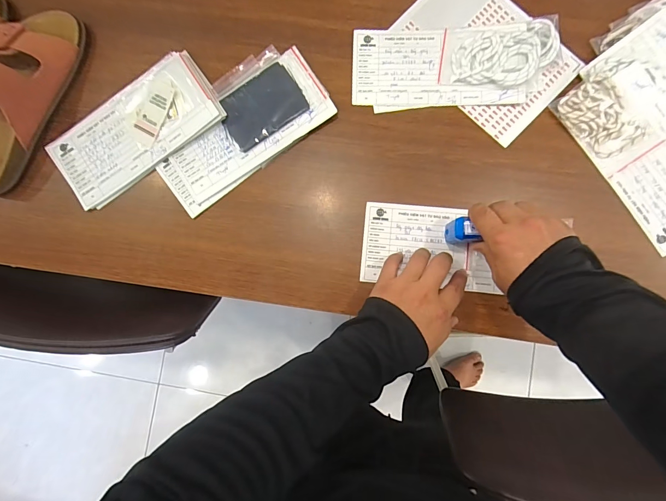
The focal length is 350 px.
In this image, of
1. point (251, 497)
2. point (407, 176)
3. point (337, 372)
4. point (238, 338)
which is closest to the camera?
point (251, 497)

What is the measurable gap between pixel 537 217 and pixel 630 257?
0.669ft

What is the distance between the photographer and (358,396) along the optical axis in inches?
12.16

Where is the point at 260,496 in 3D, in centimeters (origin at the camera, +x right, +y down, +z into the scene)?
(-5.1, 17.1, 24.2)

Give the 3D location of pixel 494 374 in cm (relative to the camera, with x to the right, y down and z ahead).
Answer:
(50.7, 39.0, 109.8)

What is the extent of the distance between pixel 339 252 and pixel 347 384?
170mm

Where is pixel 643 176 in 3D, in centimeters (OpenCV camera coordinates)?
(36.7, -8.7, 41.2)

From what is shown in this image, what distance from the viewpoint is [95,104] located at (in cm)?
46.6

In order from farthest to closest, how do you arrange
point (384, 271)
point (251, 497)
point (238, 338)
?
point (238, 338) → point (384, 271) → point (251, 497)

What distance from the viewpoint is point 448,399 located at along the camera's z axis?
464 millimetres

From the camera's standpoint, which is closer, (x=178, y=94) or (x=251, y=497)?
(x=251, y=497)

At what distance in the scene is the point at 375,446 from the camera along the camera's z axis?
415 mm

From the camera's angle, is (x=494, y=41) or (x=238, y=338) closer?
(x=494, y=41)

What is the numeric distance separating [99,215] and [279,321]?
82.0 cm

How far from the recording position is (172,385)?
1158 millimetres

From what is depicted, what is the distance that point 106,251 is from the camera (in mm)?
450

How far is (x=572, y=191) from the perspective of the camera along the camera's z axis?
0.427 m

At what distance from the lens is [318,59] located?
1.465 ft

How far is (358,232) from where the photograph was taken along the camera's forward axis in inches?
17.01

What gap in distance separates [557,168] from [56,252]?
650 mm

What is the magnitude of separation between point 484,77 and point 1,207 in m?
0.662

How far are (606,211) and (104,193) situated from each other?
63.1 centimetres

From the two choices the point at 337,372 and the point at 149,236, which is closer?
the point at 337,372
